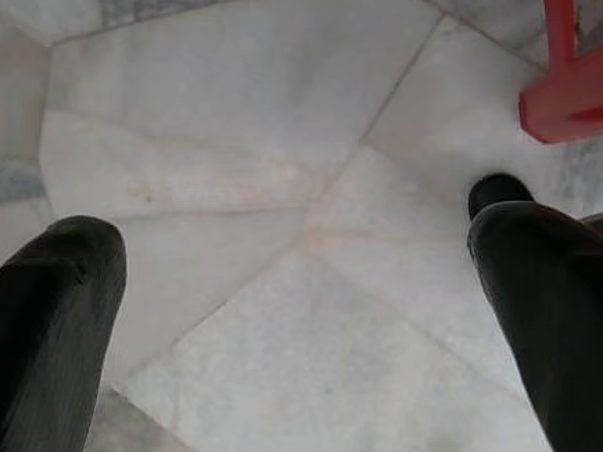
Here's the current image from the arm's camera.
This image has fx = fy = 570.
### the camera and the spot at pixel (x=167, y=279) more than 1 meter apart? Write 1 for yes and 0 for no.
0

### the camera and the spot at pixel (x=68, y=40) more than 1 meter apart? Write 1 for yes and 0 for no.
0

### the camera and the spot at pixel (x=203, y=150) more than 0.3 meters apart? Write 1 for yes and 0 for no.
1

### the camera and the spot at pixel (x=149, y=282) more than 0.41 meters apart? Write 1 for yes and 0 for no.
1

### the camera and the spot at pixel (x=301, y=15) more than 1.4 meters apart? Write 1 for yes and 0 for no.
0

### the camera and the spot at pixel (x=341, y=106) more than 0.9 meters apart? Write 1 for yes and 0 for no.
0

